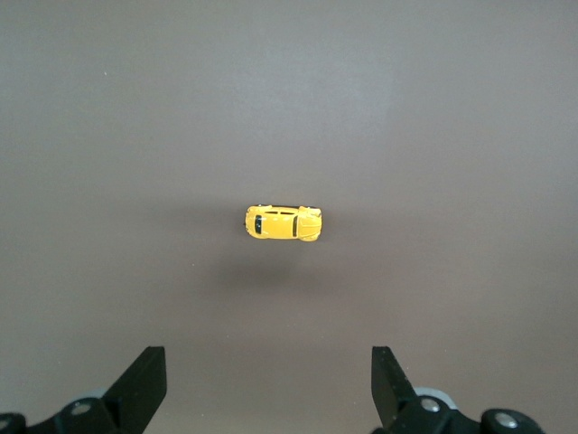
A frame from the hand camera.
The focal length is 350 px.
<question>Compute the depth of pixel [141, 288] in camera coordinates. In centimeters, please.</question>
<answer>About 52.3 centimeters.</answer>
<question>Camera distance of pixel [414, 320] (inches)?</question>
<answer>About 21.0 inches.</answer>
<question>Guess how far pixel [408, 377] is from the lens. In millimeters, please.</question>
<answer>About 555 millimeters.</answer>
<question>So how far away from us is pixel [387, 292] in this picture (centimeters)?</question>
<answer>About 52.3 centimeters.</answer>
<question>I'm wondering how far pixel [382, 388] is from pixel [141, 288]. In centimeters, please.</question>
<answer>About 47.1 centimeters.</answer>
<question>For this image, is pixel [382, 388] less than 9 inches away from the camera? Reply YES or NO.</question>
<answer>YES.</answer>
